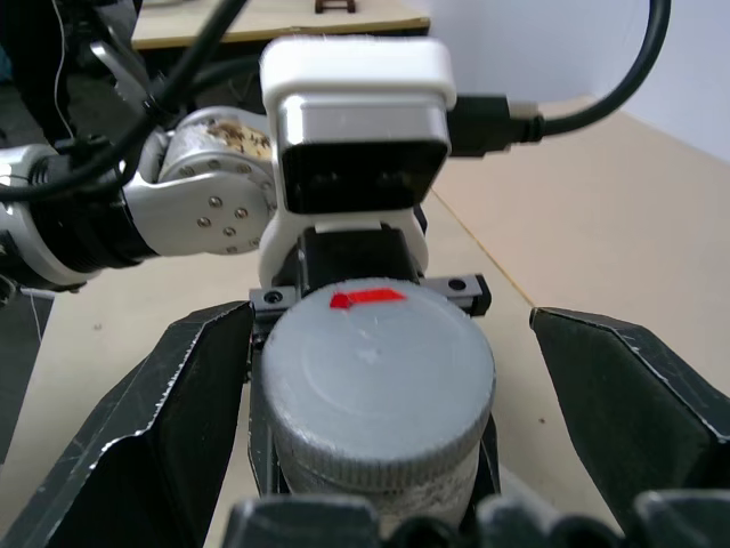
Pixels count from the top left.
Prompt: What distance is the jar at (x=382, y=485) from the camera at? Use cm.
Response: 7.5 cm

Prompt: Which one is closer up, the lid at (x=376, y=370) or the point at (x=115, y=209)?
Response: the lid at (x=376, y=370)

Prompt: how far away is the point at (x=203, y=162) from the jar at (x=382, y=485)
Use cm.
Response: 15.3 cm

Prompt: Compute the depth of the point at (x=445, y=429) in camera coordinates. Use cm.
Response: 7.7 cm

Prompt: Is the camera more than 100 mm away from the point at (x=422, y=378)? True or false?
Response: false

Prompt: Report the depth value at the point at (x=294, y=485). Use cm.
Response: 8.6 cm

